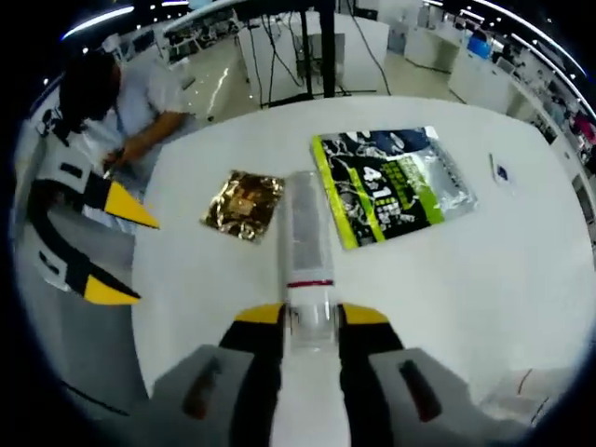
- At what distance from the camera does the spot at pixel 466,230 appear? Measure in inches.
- That's 5.4 in.
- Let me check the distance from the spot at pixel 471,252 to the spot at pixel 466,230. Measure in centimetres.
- I get 2.2 cm.
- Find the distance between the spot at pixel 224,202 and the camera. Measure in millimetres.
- Approximately 161 mm.
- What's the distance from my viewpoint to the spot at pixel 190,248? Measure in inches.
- The spot at pixel 190,248 sits about 5.7 in away.
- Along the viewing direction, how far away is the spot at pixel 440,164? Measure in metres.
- The spot at pixel 440,164 sits about 0.168 m away.
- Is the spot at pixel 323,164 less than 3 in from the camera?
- Nope
